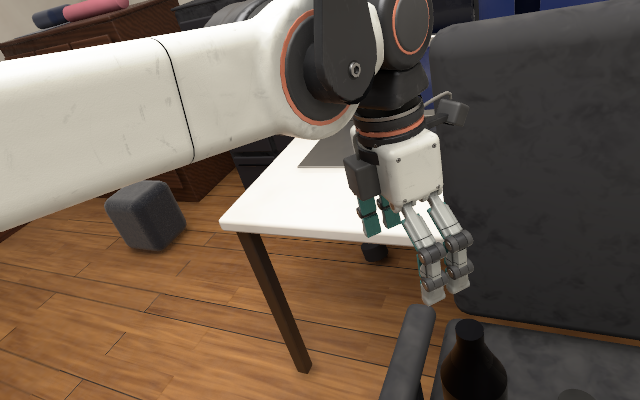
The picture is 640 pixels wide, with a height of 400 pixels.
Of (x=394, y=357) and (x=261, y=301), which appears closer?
(x=394, y=357)

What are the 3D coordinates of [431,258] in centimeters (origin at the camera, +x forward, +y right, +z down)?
(36.3, 9.7, 5.1)

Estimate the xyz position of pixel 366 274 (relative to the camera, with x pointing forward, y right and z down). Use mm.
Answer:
(1983, 221, 354)

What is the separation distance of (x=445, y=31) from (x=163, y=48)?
20.79 inches

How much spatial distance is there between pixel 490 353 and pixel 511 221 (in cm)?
25.2

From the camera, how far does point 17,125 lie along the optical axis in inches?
6.36

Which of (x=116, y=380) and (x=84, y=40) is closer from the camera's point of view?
(x=116, y=380)

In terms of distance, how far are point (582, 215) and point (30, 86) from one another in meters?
0.741

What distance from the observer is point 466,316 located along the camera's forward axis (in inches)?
65.00

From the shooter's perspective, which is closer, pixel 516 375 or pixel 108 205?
pixel 516 375

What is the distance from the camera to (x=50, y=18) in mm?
2850

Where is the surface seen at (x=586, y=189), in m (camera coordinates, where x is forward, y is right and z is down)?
(0.644, 0.411, -0.016)

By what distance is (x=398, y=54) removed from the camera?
312 millimetres

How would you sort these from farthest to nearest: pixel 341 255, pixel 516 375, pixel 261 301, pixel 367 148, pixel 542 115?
pixel 341 255
pixel 261 301
pixel 516 375
pixel 542 115
pixel 367 148

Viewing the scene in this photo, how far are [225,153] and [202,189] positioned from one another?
1.225ft

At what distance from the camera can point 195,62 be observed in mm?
206

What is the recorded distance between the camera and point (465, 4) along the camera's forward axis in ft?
4.402

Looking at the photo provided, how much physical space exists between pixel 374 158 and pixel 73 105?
0.813 feet

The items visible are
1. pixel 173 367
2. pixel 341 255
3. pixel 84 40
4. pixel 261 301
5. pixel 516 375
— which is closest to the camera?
pixel 516 375

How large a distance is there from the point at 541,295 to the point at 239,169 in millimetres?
2225

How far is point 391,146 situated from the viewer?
35.5 centimetres

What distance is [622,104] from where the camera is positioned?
1.832ft

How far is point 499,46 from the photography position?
0.579 meters
